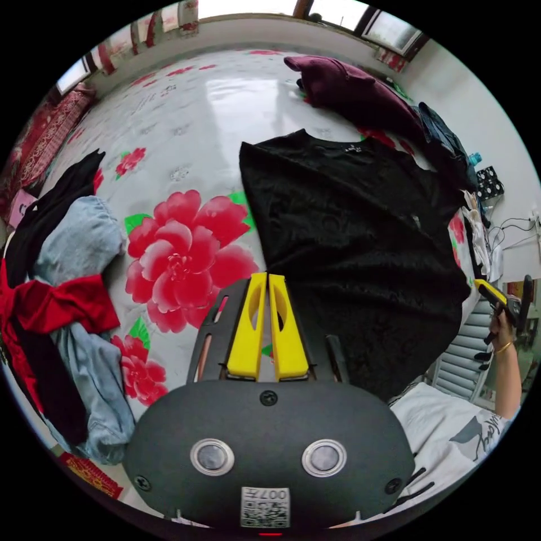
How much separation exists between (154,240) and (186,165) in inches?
5.58

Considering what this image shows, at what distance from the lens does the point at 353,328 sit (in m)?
0.211

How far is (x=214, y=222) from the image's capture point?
0.680 feet

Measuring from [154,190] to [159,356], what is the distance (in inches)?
10.55

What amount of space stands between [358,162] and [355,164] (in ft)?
0.041

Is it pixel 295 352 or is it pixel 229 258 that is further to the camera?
pixel 229 258

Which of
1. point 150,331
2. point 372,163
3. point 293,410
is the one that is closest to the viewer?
point 293,410

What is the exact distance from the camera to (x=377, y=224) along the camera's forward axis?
0.230 metres

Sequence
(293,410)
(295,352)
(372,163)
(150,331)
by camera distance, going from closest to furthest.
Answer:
1. (293,410)
2. (295,352)
3. (150,331)
4. (372,163)

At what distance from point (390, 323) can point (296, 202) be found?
25.1cm

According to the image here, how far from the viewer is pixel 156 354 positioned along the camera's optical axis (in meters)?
0.181

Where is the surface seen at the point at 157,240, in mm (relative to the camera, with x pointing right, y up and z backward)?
(-172, 51, -196)

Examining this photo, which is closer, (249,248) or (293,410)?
(293,410)

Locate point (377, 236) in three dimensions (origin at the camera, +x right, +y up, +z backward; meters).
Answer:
(0.177, 0.065, -0.228)

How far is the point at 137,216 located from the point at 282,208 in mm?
241

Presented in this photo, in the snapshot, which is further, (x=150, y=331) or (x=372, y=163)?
(x=372, y=163)

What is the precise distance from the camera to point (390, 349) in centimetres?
21.2

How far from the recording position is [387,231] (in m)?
0.231

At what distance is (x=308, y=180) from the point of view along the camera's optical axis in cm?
22.2

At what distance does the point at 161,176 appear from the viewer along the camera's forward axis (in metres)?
0.207

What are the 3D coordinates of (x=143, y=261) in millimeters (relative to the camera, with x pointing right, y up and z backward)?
(-193, 21, -191)

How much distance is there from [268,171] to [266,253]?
0.135m

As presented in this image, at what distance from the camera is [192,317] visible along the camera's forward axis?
0.631 feet
